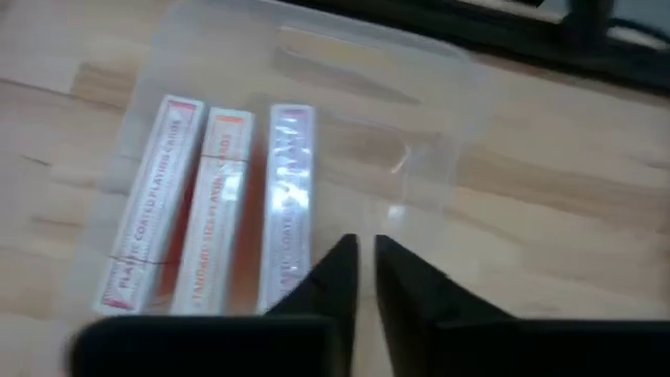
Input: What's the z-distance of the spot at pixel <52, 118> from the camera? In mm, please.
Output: 211
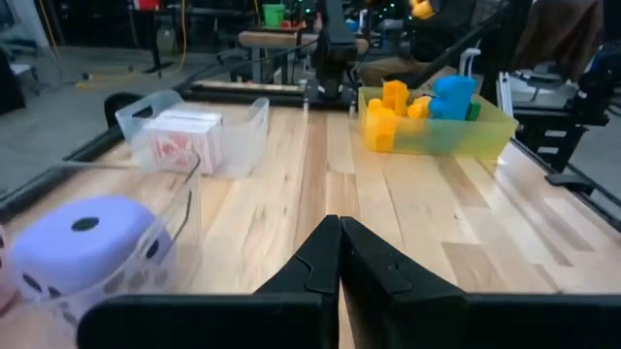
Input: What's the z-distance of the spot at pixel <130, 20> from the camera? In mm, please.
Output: 4637
